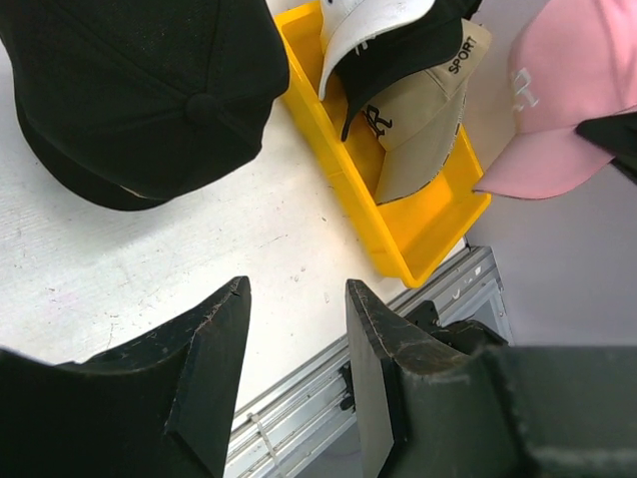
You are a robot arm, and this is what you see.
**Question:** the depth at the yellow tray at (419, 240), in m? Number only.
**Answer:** 0.616

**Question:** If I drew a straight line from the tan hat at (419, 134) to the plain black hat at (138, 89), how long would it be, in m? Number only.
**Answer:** 0.346

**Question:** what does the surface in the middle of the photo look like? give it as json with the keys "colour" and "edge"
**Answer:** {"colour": "white", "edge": "metal rail"}

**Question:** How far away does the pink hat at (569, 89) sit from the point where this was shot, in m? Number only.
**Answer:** 0.353

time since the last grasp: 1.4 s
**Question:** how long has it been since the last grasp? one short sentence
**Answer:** it's been 1.4 s since the last grasp.

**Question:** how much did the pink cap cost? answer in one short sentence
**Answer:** i can't tell what it cost from a photo.

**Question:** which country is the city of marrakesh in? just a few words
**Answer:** it's in morocco

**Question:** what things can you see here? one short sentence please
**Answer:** there are several caps in black, tan, white and pink, a yellow tray, black gripper fingers and a metal rail.

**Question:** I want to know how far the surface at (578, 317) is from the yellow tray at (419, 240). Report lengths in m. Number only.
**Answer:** 0.318

